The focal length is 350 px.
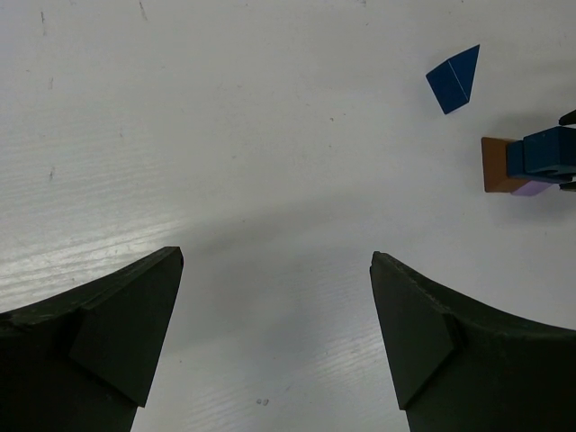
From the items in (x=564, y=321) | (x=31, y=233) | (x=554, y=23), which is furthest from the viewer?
(x=554, y=23)

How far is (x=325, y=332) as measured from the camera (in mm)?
272

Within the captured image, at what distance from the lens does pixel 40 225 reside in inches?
8.77

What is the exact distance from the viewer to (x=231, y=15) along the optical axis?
0.270 metres

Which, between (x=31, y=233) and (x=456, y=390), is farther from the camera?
(x=31, y=233)

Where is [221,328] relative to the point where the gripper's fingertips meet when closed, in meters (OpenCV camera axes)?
(-0.041, 0.060, 0.101)

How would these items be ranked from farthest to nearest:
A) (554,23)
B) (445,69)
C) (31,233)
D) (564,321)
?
(554,23)
(564,321)
(445,69)
(31,233)

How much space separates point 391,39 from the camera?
311mm

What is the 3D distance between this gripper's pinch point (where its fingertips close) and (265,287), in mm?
117

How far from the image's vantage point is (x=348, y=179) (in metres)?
0.288

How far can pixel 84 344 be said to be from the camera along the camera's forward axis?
81mm

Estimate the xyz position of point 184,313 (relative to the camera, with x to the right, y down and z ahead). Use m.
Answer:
(-0.072, 0.065, 0.243)

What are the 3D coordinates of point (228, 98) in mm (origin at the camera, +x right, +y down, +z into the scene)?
(-45, -91, 264)

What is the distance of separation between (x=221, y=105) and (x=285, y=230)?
10.5cm

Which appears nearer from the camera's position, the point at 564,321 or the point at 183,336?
the point at 183,336

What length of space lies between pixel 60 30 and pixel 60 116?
0.195 ft

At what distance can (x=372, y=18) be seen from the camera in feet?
1.008

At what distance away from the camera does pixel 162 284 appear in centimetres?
13.0

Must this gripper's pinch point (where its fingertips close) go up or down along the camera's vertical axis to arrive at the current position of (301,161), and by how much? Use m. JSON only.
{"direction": "up", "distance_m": 0.062}

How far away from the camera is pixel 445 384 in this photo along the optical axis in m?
0.080

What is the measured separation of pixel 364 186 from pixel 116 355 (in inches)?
9.17

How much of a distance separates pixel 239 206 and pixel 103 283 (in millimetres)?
162

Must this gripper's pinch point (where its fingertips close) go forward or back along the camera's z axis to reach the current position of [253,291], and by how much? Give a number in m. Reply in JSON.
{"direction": "forward", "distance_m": 0.109}

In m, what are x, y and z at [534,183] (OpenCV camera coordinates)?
(0.221, -0.032, 0.314)

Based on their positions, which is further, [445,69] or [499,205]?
[499,205]

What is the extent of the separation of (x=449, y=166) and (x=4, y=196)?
0.340 meters

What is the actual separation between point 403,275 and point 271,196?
0.168 meters
